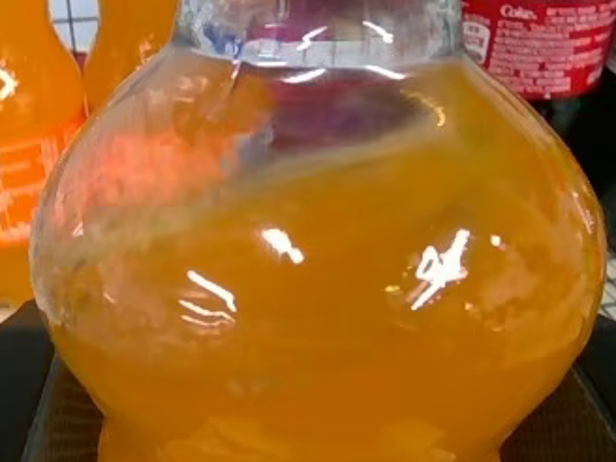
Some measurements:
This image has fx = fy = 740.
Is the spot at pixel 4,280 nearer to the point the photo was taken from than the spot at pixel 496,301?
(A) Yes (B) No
B
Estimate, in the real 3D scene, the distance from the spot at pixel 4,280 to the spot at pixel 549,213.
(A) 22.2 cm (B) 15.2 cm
A
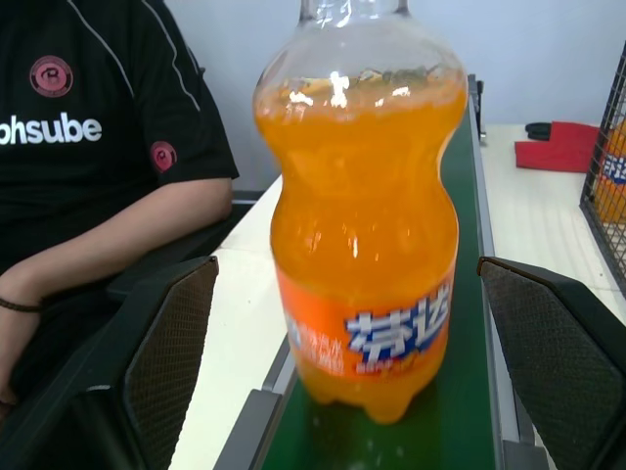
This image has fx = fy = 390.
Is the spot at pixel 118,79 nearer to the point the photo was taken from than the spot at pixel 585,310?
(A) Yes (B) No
B
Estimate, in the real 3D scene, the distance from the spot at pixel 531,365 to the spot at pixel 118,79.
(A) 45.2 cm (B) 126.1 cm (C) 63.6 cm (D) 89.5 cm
C
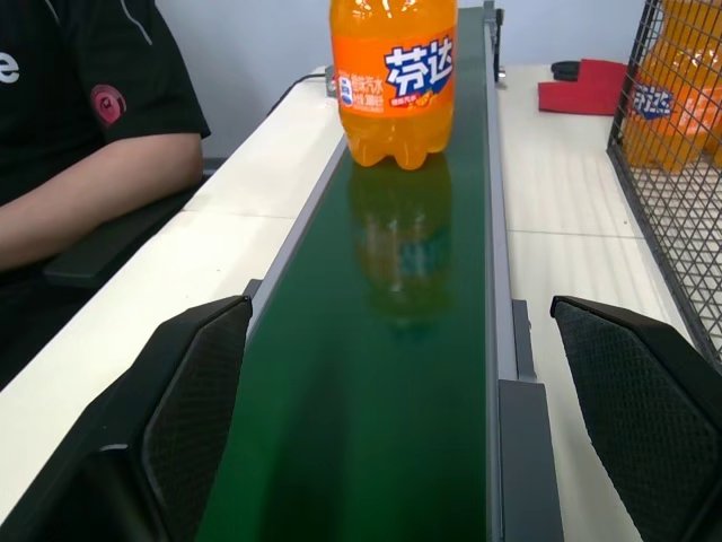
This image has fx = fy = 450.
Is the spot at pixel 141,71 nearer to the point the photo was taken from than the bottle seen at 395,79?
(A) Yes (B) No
B
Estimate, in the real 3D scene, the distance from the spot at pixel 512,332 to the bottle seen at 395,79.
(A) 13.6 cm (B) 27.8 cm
A
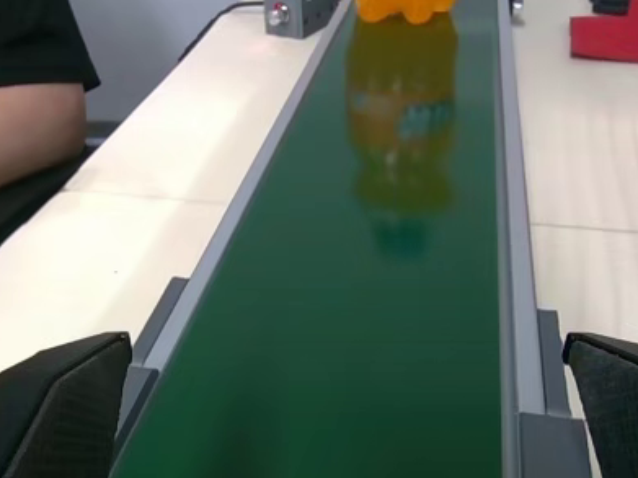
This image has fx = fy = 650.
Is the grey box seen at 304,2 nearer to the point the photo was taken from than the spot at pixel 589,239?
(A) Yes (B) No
B
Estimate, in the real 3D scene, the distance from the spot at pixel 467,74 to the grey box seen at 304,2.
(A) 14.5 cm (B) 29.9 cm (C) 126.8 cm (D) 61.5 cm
B
